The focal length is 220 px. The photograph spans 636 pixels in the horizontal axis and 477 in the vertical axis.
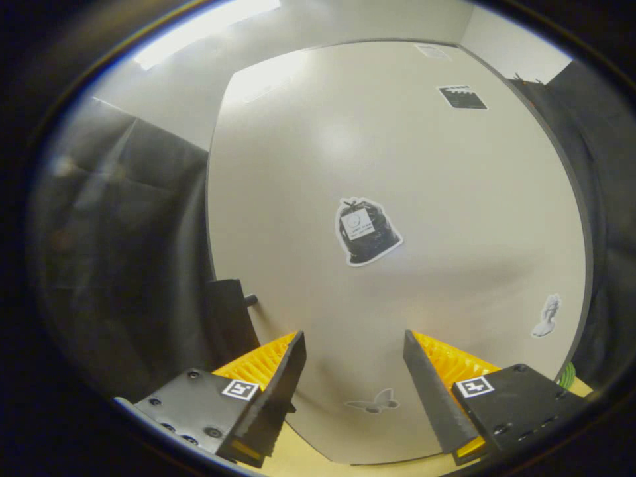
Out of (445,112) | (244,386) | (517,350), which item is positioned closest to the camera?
(244,386)

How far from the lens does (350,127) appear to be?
18.3 cm

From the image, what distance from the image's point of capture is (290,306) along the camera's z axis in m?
0.175

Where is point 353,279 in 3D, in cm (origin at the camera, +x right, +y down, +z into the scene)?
(2.6, 3.6, 16.0)

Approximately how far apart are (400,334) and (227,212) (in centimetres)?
20.8

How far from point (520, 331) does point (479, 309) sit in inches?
2.08

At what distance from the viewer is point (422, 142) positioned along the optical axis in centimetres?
15.7

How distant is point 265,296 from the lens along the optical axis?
184 mm

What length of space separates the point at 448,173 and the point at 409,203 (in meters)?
0.047

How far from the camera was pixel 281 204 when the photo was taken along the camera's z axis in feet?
0.632

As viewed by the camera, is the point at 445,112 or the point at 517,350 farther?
the point at 445,112

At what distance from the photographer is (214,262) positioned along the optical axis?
213 millimetres

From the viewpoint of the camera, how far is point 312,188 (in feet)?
0.605

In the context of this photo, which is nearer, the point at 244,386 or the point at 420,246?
the point at 244,386

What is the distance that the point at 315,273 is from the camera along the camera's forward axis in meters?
0.171

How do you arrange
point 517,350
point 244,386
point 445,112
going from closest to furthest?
point 244,386
point 517,350
point 445,112

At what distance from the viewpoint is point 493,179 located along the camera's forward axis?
0.130 m

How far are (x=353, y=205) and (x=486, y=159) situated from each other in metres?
0.129

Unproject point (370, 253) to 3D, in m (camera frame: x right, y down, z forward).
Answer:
(0.039, 0.013, 0.159)

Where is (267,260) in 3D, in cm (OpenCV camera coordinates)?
(-4.6, 2.2, 18.9)

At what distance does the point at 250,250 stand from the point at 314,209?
0.074 metres

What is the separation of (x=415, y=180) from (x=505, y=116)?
0.506 feet
